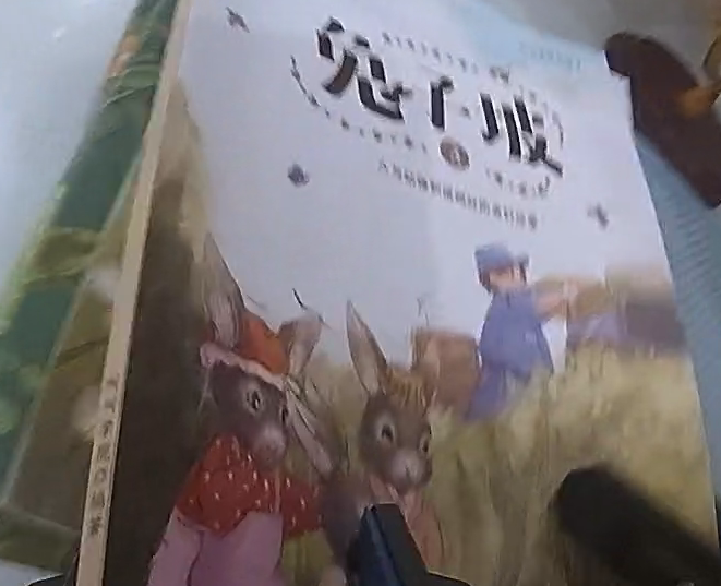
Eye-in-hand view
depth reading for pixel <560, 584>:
13.2 cm.
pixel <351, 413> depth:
12.0 cm.
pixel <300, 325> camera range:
12.0 cm.
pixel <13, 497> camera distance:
10.5 cm.
